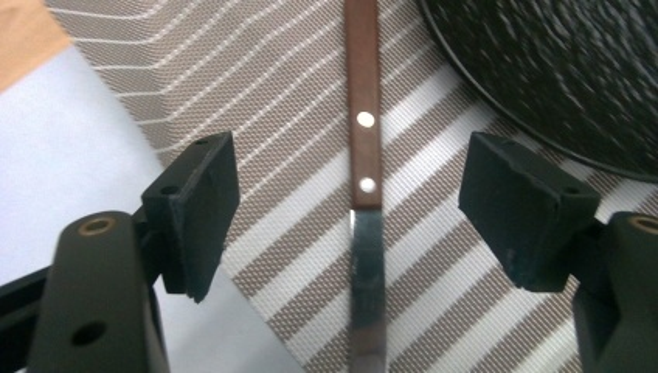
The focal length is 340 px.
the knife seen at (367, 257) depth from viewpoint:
0.14 m.
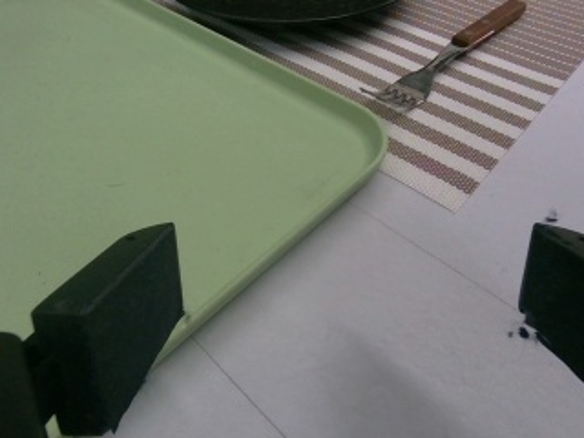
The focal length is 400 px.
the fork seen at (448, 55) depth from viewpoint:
0.26 m.
